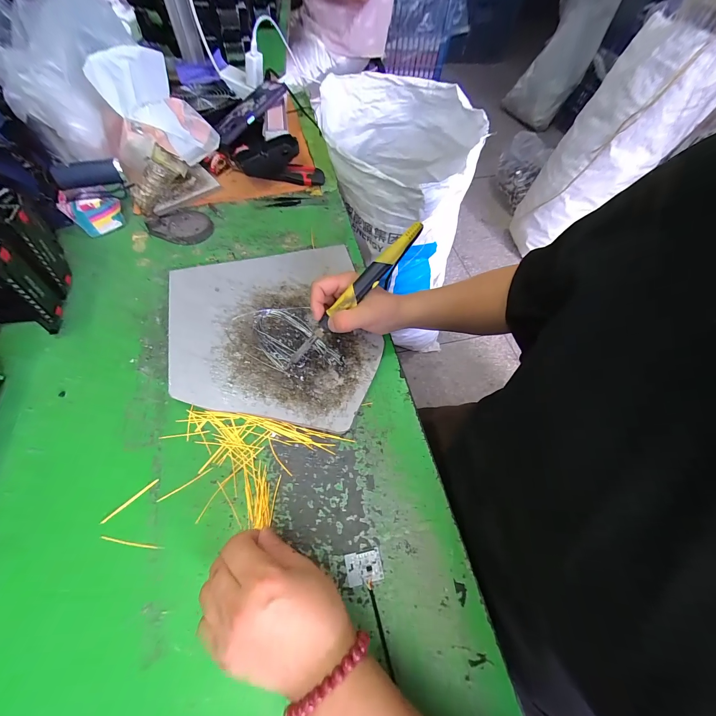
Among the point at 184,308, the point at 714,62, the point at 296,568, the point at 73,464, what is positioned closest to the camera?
the point at 296,568

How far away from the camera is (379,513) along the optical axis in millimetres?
298

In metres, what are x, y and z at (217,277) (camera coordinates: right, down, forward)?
(-0.197, -0.113, 0.422)

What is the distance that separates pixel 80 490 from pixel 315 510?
23.2 centimetres

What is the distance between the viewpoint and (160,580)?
0.870ft

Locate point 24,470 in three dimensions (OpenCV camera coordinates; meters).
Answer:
(-0.335, 0.114, 0.303)

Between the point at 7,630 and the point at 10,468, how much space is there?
14.1 cm

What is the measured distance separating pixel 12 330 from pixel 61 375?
108 mm

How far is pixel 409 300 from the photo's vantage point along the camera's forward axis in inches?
13.68

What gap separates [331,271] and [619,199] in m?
0.321

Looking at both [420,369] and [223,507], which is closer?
[223,507]

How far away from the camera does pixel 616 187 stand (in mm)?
1111

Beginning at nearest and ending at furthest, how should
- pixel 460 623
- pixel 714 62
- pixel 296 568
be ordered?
pixel 296 568, pixel 460 623, pixel 714 62

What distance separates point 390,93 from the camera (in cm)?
67.1

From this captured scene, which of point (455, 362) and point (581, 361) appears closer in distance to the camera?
point (581, 361)

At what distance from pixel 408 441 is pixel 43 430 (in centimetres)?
39.5

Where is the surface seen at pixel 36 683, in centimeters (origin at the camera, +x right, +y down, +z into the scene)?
(-24.7, 25.0, 23.1)

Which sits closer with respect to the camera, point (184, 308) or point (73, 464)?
point (73, 464)

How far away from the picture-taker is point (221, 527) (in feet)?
0.939

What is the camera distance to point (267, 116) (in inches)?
21.55

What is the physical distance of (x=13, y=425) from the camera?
12.75 inches

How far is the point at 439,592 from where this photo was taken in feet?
0.882

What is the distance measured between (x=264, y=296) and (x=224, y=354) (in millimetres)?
98
